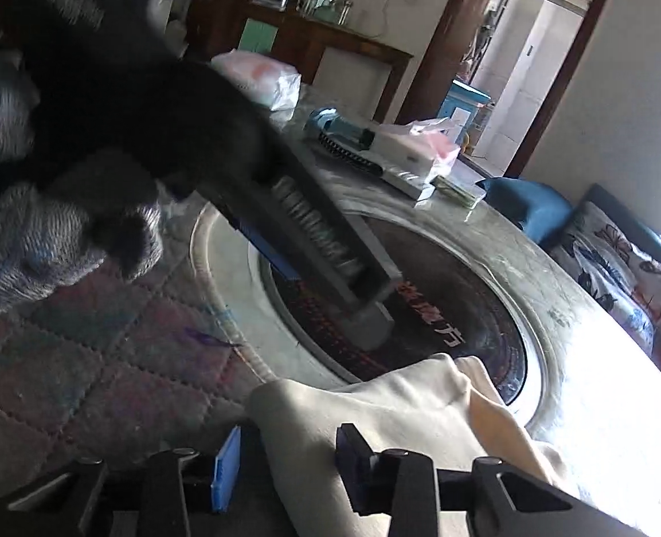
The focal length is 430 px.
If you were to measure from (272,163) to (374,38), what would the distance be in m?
2.817

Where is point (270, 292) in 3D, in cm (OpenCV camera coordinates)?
(-3.8, 1.5, 26.9)

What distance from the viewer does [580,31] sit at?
164.1 centimetres

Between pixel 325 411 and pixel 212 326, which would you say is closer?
pixel 325 411

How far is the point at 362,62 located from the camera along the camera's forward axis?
7.939 feet

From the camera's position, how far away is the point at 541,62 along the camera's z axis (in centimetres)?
364.5

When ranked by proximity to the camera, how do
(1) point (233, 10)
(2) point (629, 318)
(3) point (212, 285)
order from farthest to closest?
(1) point (233, 10), (2) point (629, 318), (3) point (212, 285)

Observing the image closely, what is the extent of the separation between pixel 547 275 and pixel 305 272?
0.468m

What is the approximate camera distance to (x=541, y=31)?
3.544m

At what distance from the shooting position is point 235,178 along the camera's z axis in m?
0.096

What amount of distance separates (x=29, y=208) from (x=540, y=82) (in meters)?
4.693

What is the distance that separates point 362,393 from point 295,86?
536 millimetres

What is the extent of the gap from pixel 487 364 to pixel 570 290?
28.2 cm

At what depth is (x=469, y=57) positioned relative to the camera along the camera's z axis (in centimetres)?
348.0

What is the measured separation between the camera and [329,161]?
49.3cm

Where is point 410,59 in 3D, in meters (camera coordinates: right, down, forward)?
(0.512, -1.306, 2.394)

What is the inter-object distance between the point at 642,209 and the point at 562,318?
5.831 ft

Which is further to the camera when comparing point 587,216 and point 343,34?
point 343,34

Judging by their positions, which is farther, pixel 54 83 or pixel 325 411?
pixel 325 411

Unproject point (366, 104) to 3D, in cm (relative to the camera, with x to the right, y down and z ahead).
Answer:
(24.7, -106.9, 261.0)

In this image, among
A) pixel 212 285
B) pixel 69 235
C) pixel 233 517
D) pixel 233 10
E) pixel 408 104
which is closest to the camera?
pixel 69 235

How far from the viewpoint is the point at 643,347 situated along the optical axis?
130.5 cm

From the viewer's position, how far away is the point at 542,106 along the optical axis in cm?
191.0
